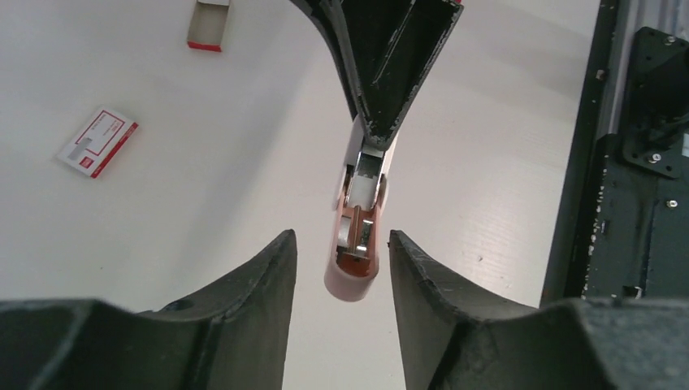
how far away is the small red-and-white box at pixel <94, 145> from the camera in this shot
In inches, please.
Roughly 13.5 inches from the viewpoint.
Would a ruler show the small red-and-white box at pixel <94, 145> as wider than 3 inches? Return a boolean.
false
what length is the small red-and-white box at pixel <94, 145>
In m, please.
Approximately 0.068 metres.
